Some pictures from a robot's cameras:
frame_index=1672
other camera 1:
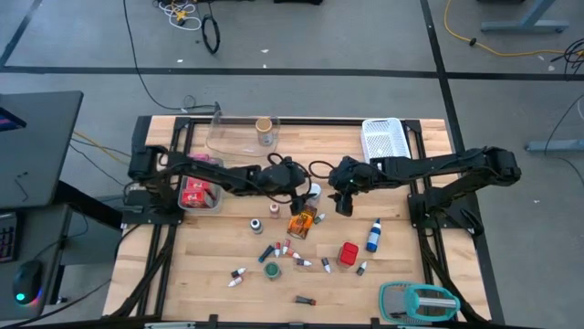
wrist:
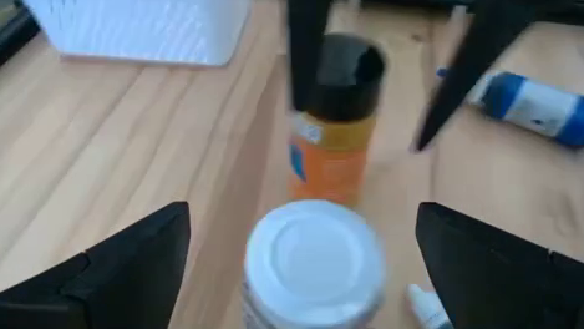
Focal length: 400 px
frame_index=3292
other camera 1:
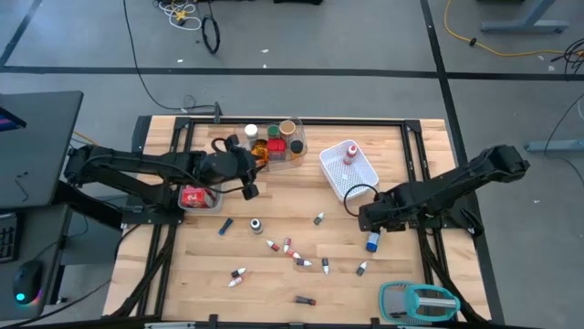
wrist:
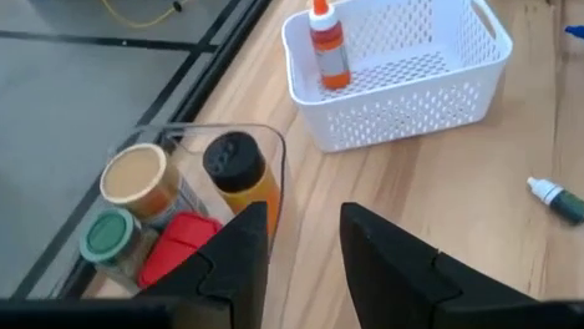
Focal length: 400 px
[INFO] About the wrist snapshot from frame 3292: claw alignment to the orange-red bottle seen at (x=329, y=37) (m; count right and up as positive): [+0.051, +0.025]
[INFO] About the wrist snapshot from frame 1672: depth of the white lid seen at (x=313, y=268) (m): 0.128
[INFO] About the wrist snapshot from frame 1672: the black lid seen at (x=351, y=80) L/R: right
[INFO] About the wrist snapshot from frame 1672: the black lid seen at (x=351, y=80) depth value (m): 0.183
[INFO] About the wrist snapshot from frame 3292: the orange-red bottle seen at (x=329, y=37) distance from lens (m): 0.421
